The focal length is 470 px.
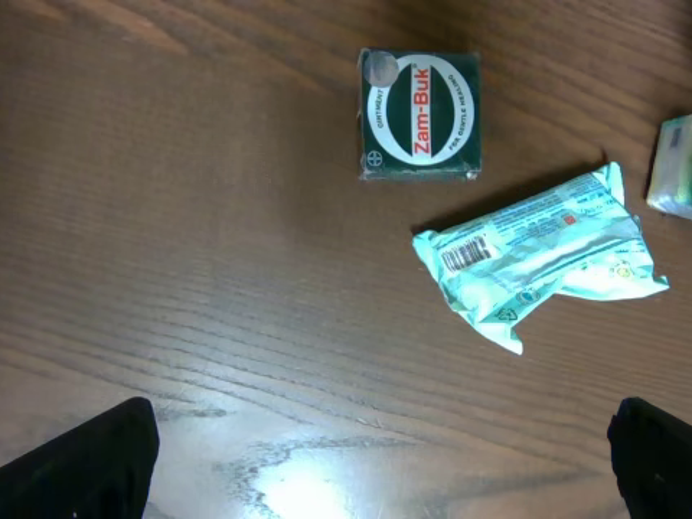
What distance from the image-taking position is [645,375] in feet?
0.898

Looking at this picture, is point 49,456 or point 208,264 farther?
point 208,264

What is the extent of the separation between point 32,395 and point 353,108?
0.226 m

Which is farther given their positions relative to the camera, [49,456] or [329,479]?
[329,479]

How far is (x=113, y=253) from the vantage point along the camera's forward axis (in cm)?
25.3

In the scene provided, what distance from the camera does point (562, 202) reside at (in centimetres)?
23.9

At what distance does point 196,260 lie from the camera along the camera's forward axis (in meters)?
0.256

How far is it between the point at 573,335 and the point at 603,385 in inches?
1.49

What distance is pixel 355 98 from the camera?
0.848 feet

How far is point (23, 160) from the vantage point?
0.249 metres

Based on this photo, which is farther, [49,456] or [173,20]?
[173,20]

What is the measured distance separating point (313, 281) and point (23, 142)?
0.163 m

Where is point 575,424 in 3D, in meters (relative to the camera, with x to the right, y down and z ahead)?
(0.139, 0.100, 0.272)

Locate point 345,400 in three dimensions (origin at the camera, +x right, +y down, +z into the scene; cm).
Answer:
(0.0, 7.9, 26.3)

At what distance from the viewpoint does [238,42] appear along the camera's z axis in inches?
10.00

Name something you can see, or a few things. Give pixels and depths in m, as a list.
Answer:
- Zam-Buk tin (418, 117): 0.237 m
- green packet (544, 258): 0.232 m
- barcode (464, 258): 0.240 m

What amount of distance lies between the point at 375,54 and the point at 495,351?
176mm

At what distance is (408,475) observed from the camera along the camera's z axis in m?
0.266
